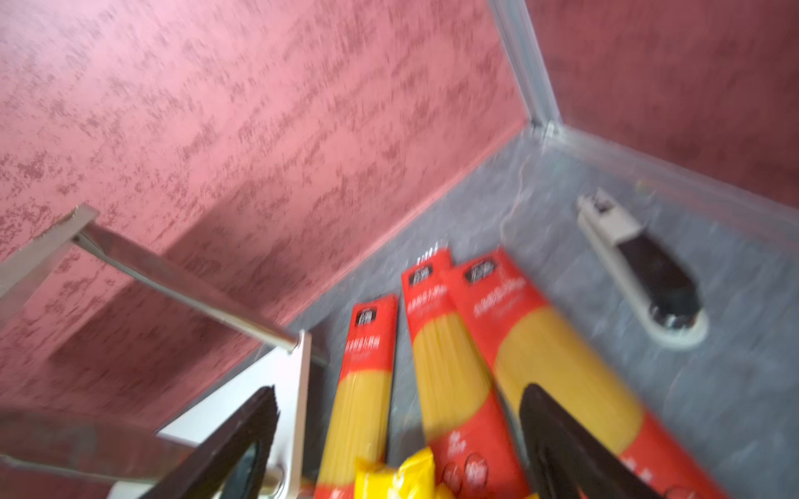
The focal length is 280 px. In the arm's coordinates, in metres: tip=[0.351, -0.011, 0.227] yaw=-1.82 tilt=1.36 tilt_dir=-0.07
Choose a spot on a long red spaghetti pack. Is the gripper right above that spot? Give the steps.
Long red spaghetti pack: pixel (464, 423)
Spot straight below the gripper: (572, 491)
Error right in the picture: about -0.067 m
Error up in the picture: about 0.050 m
Picture right, in the arm's axes = (cos(yaw), sin(yaw)) = (cos(-1.82), sin(-1.82)) = (-0.247, -0.969)
Picture up, in the arm's axes = (-sin(yaw), cos(yaw)) = (0.969, -0.247)
Move = error right * picture right + error up * picture up = -0.067 * (-0.247, -0.969) + 0.050 * (0.969, -0.247) = (0.065, 0.053) m
Target = tip + move = (0.351, -0.011) + (0.065, 0.053) = (0.416, 0.042) m
Distance to move = sqrt(0.065^2 + 0.053^2) = 0.084 m
Lined up (within 0.02 m)? 0.084 >= 0.02, so no
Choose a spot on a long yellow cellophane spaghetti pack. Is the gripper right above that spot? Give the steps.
Long yellow cellophane spaghetti pack: pixel (359, 418)
Spot straight below the gripper: (572, 491)
Error right in the picture: about -0.197 m
Error up in the picture: about 0.078 m
Picture right, in the arm's axes = (cos(yaw), sin(yaw)) = (cos(-1.82), sin(-1.82)) = (-0.247, -0.969)
Picture up, in the arm's axes = (-sin(yaw), cos(yaw)) = (0.969, -0.247)
Move = error right * picture right + error up * picture up = -0.197 * (-0.247, -0.969) + 0.078 * (0.969, -0.247) = (0.124, 0.172) m
Target = tip + move = (0.351, -0.011) + (0.124, 0.172) = (0.475, 0.161) m
Distance to move = sqrt(0.124^2 + 0.172^2) = 0.212 m
Lined up (within 0.02 m)? 0.212 >= 0.02, so no
